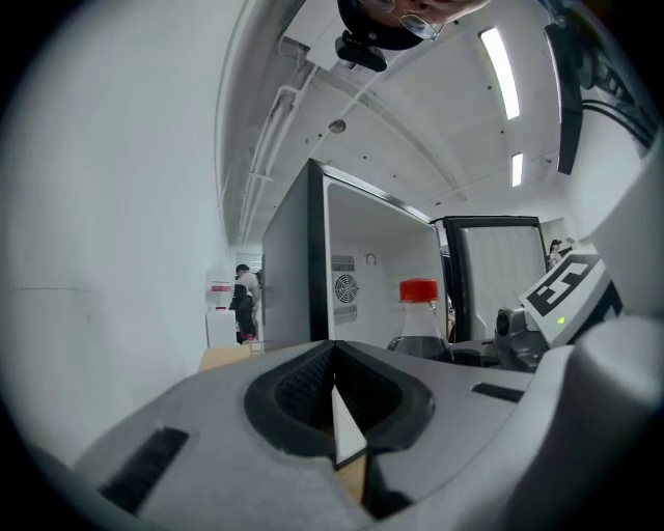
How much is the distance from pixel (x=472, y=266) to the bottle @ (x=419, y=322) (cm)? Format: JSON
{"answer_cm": 37.6}
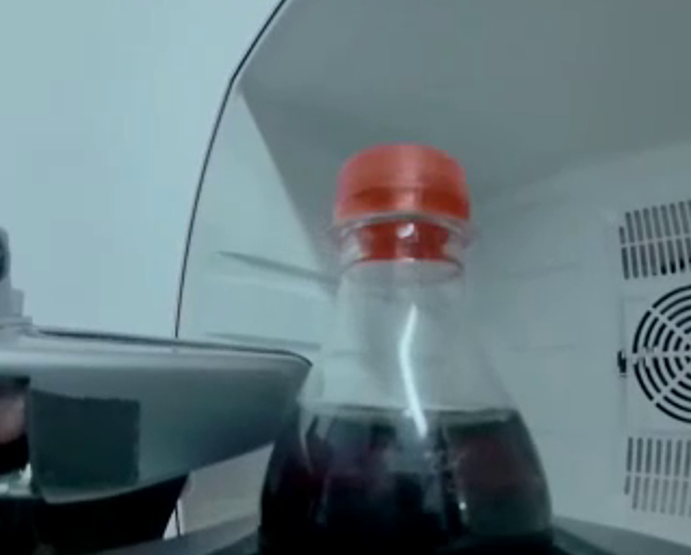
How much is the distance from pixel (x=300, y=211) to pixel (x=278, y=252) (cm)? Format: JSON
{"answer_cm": 2.8}
